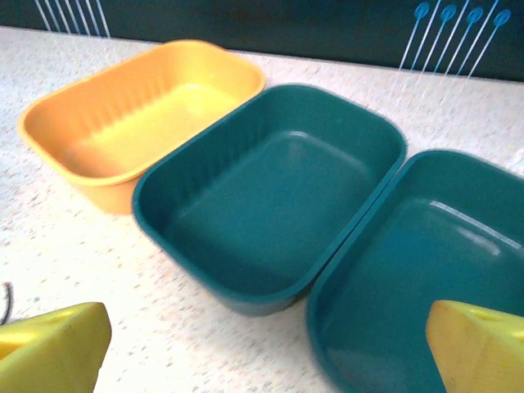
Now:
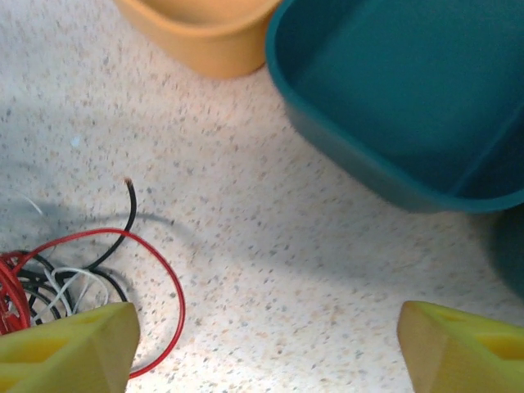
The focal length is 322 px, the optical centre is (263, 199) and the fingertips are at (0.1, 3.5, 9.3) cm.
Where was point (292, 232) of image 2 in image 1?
[151, 335]
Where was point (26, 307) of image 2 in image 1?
out of view
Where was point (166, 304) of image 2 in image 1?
out of view
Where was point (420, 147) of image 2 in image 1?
[261, 266]
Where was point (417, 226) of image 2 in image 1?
[255, 329]
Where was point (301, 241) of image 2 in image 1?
[157, 342]
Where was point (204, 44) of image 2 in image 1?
[100, 189]
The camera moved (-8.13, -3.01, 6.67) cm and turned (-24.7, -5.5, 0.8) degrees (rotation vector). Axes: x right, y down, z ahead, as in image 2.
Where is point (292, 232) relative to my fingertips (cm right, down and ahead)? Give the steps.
In image 1: (151, 335)
Lens distortion: small
Corrected for the turn = (151, 335) rotated by (24.7, 5.5, -0.8) degrees = (193, 188)
Shift in x = 193 - 292 = -99 px
Pixels from centre = 193 - 263 = -70 px
Depth = (focal length * move right - pixels from centre * move ahead) / shift = (322 * (-8.13) - (-70) * 6.67) / (-99) = (-2617.86 - (-466.9)) / (-99) = -2150.96 / (-99) = 21.7 cm
Right of the camera = (x - centre x) * depth / focal length = (292 - 263) * 21.7 / 322 = 2.0 cm
Down from the camera = (y - centre y) * depth / focal length = (232 - 199) * 21.7 / 322 = 2.2 cm
From the fingertips = (right, down, depth) - fingertips = (2.0, 2.2, 21.7) - (0.1, 3.5, 9.3) = (1.9, -1.3, 12.4) cm
Would the fingertips close on that exact spot? no
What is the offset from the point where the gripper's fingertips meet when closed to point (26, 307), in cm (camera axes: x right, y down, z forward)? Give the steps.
In image 1: out of view, so can't triangulate
Depth ≈ 16.5 cm
Right of the camera ≈ -12.3 cm
Down from the camera ≈ 5.6 cm
From the fingertips = (right, down, depth) - fingertips = (-12.3, 5.6, 16.5) - (0.1, 3.5, 9.3) = (-12.4, 2.1, 7.2) cm
Would the fingertips close on that exact spot? no
